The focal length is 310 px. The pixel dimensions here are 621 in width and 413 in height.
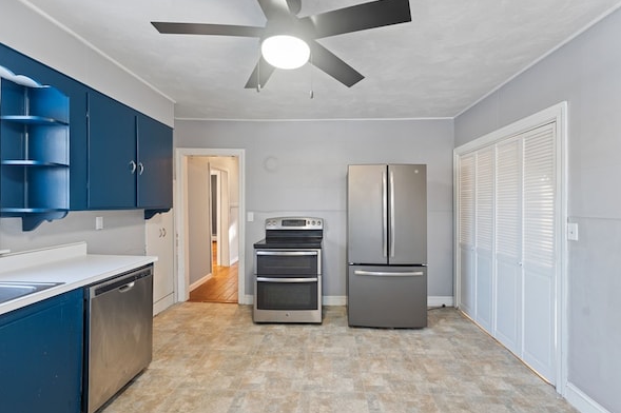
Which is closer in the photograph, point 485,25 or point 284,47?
point 284,47

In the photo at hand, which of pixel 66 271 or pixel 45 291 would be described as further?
pixel 66 271

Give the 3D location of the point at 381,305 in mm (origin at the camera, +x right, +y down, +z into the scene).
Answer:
(760, 1055, 3334)

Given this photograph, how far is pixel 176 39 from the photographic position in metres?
2.18

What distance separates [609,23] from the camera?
1.77m

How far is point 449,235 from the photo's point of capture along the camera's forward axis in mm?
4050

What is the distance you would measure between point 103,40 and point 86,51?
0.20 m

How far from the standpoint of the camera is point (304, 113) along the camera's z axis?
386 cm

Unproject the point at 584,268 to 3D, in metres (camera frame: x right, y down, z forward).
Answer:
(1.76, 0.40, 1.96)

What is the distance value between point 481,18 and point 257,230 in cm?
326

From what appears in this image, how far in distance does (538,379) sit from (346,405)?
1508mm

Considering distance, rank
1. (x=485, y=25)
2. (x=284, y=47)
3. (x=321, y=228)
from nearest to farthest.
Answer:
(x=284, y=47), (x=485, y=25), (x=321, y=228)

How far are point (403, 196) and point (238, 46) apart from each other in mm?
2103

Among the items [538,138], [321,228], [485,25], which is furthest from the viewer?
[321,228]

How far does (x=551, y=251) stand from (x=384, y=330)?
1.77m

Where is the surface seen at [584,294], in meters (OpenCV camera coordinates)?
(1.76, 0.56, 1.95)

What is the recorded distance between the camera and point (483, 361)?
2622 mm

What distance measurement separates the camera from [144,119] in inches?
114

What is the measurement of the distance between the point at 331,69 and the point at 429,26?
27.2 inches

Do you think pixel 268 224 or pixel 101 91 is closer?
pixel 101 91

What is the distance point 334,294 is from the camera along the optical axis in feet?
13.6

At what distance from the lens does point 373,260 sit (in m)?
3.35

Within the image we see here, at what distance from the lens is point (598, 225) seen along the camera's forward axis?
6.06 feet
